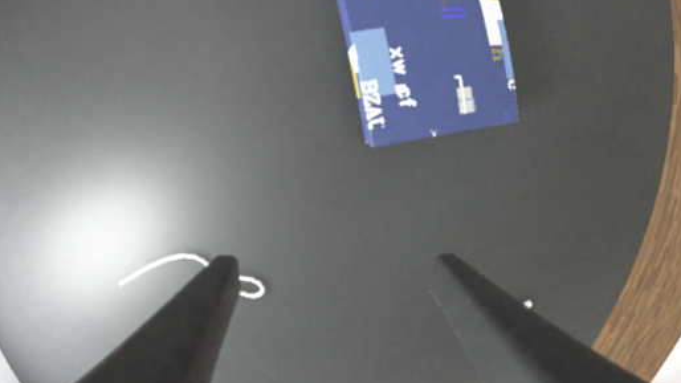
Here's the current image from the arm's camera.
To line the hand up with the box at (x=414, y=1), how far left or right, and how far up or down? Answer in a sentence. Answer: The gripper is lined up with the box at (x=414, y=1) once it moves 4.8 centimeters to the right and 11.5 centimeters up.
How far is the box at (x=414, y=1) from where the picture was taken? Answer in a sentence. Answer: The distance between the camera and the box at (x=414, y=1) comes out to 14.5 centimeters.
Robot self-check: advance 8 centimeters in gripper direction; still short of the spot at (x=318, y=253)? Answer: Yep.
How far to the left or right of where the gripper is pointing is the spot at (x=480, y=171)? Answer in a sentence. Answer: To line the gripper up with the spot at (x=480, y=171), it needs to move 11.0 centimeters to the right.
would 5 centimeters of forward travel leave the gripper short of the spot at (x=480, y=171) Answer: Yep.
Give me the side offset to the spot at (x=318, y=253), measured from the fingertips. Answer in a sentence. Answer: The side-to-side move that centers the gripper on the spot at (x=318, y=253) is 0.4 centimeters to the left.
